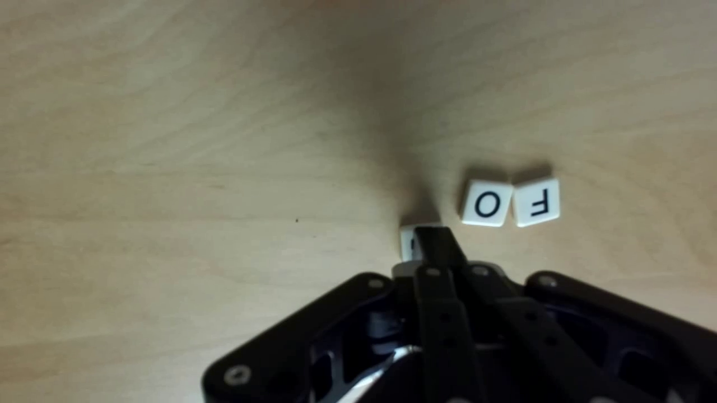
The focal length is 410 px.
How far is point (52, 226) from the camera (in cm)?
15.5
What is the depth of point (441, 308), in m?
0.101
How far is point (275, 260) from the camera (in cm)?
17.1
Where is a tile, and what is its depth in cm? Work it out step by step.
Position in the image: (536, 199)
Edges: (514, 207), (559, 197)
Apparent size = √((559 − 514)² + (207 − 197)²) = 46 px
Actual size ≈ 1.9 cm
Depth = focal length × actual size / apparent size = 410 × 1.9 / 46 = 16.9 cm
